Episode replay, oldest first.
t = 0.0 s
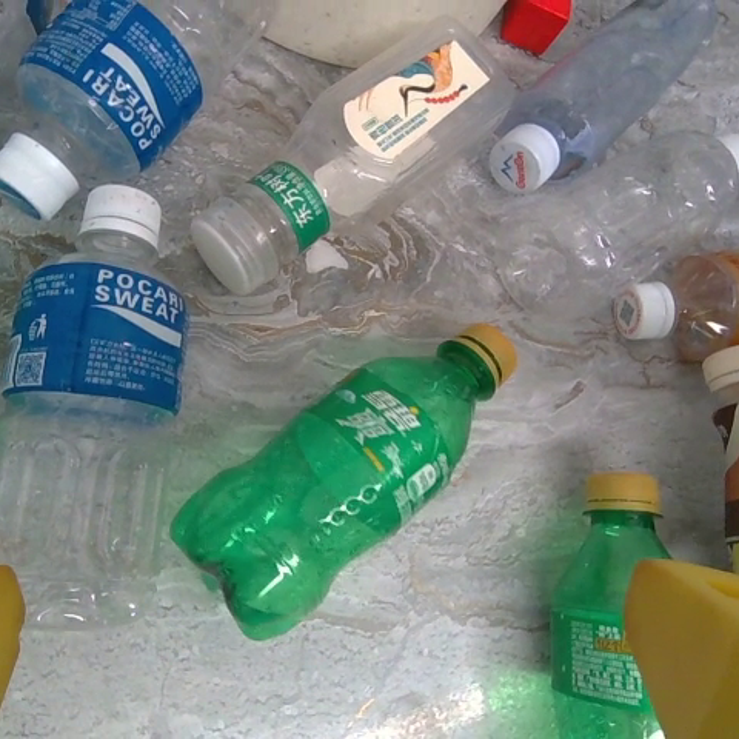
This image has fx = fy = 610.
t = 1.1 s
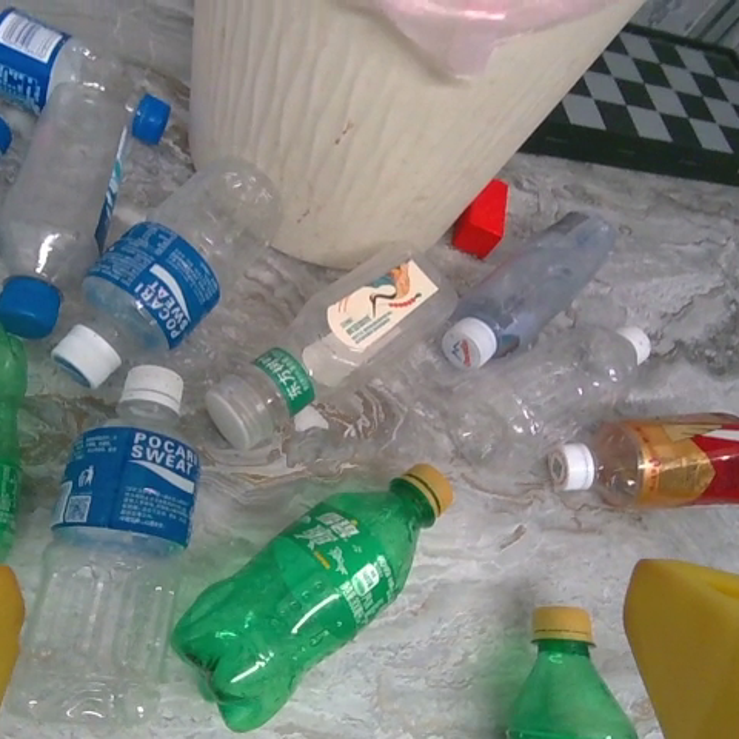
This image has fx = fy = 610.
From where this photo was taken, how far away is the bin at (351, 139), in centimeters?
32.1 centimeters.
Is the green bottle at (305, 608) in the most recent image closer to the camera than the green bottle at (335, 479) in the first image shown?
No.
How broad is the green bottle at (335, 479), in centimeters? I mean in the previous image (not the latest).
5.6 centimeters.
